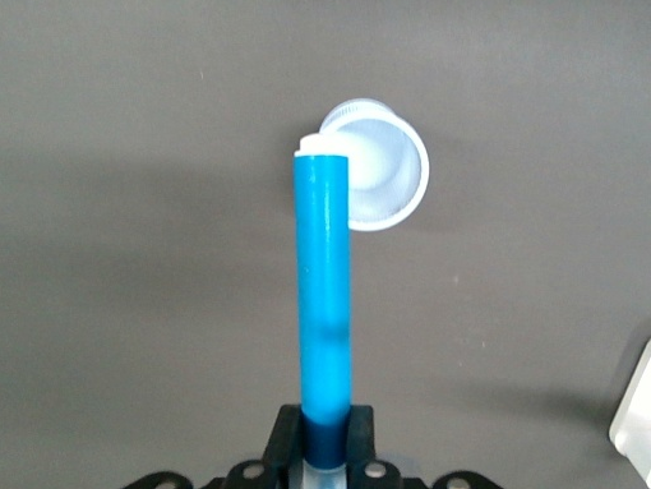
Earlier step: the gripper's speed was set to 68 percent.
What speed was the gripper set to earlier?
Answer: The gripper's speed was set to 68 percent.
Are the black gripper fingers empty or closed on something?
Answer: Closed on something
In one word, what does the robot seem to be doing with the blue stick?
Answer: Moving
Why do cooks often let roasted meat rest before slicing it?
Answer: Resting helps the meat hold on to its juices when it is cut.
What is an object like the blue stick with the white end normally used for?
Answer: Writing or drawing
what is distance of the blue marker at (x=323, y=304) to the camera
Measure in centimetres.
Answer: 13.8 centimetres, roughly.
